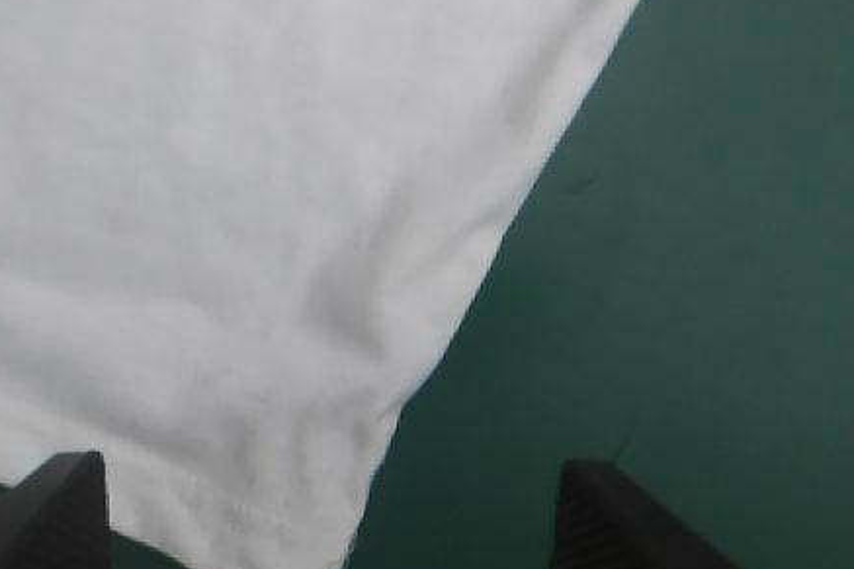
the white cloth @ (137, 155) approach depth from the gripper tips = 129 millimeters.
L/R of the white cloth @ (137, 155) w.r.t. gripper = Left.
